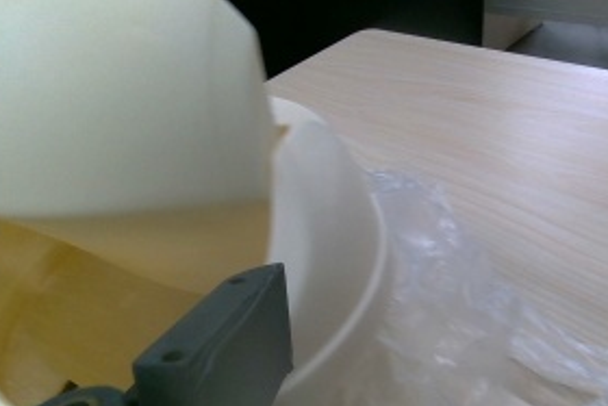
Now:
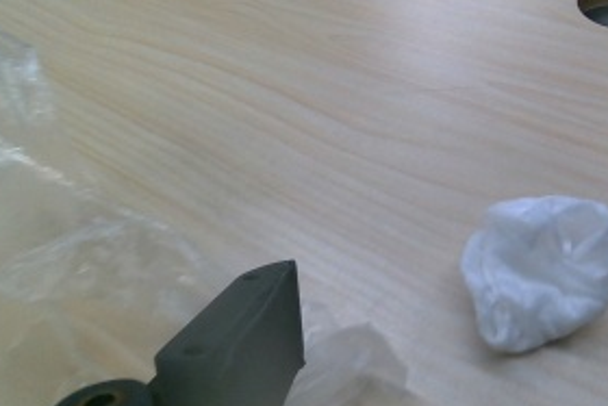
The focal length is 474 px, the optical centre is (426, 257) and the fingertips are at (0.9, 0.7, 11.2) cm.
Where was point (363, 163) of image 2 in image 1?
[604, 266]
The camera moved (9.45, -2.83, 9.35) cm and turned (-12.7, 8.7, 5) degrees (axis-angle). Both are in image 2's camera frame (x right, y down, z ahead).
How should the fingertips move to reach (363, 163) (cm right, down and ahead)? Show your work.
Same point in image 1: (604, 266)
Lens distortion: small
Corrected for the turn = (604, 266) rotated by (12.7, -8.7, -5) degrees = (524, 149)
Shift in x = 524 - 363 = 161 px
Pixels from centre = 524 - 426 = 98 px
Depth = (focal length × move right - pixels from centre × move ahead) / shift = (474 × 9.45 - 98 × 9.35) / 161 = (4479.3 - 916.3) / 161 = 3563 / 161 = 22.1 cm
Right of the camera = (x - centre x) × depth / focal length = (363 - 426) × 22.1 / 474 = -2.9 cm
Down from the camera = (y - centre y) × depth / focal length = (163 - 257) × 22.1 / 474 = -4.4 cm
From the fingertips = (right, down, depth) - fingertips = (-2.9, -4.4, 22.1) - (0.9, 0.7, 11.2) = (-3.8, -5.1, 10.9) cm
Is that point where the fingertips would close? no
